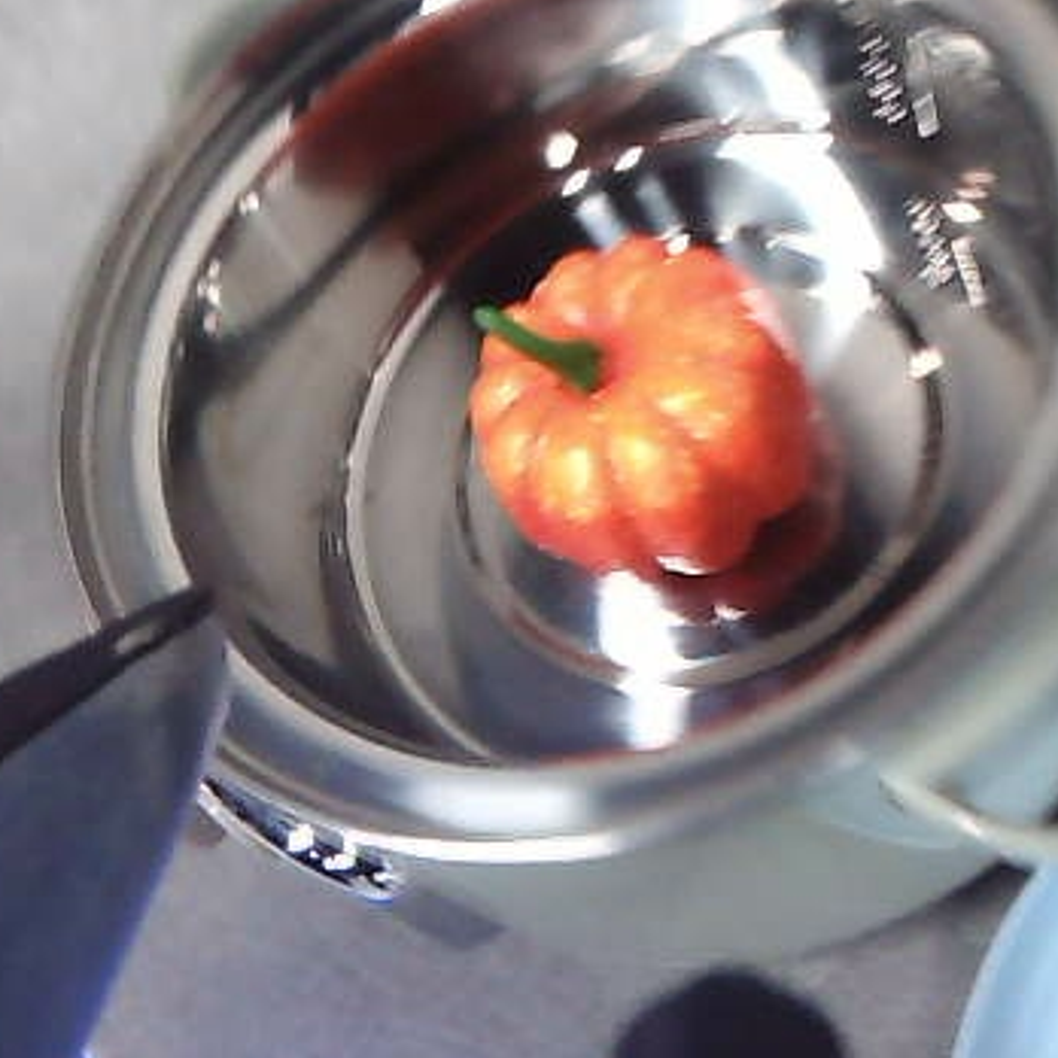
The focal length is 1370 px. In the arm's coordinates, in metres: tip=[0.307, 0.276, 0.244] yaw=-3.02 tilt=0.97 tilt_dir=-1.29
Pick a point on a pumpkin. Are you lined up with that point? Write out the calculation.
Pumpkin: at (646, 408)
Spot straight below the gripper: (921, 1002)
Offset right in the picture ≈ -0.041 m
Offset up in the picture ≈ 0.101 m
Picture right, in the arm's axes = (cos(yaw), sin(yaw)) = (cos(-3.02), sin(-3.02)) = (-0.993, -0.121)
Picture up, in the arm's axes = (-sin(yaw), cos(yaw)) = (0.121, -0.993)
Move = offset right × picture right + offset up × picture up = -0.041 × (-0.993, -0.121) + 0.101 × (0.121, -0.993) = (0.053, -0.095) m
Goal = tip + move = (0.307, 0.276) + (0.053, -0.095) = (0.360, 0.181) m
Length of the move = √(0.053² + (-0.095)²) = 0.109 m
Lined up (within 0.02 m)? 0.109 ≥ 0.02, so no
